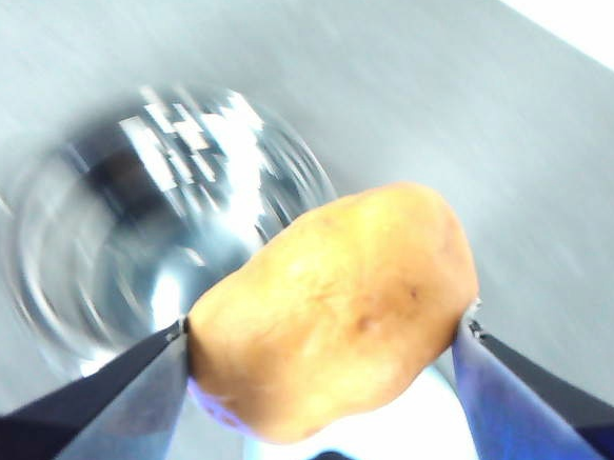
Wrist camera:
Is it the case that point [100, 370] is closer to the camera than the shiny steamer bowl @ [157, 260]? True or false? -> True
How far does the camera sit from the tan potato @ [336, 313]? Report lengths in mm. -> 107 millimetres
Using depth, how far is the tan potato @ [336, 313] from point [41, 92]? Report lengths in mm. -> 561 millimetres
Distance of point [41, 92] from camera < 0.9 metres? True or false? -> True
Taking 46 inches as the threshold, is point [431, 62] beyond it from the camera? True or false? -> False
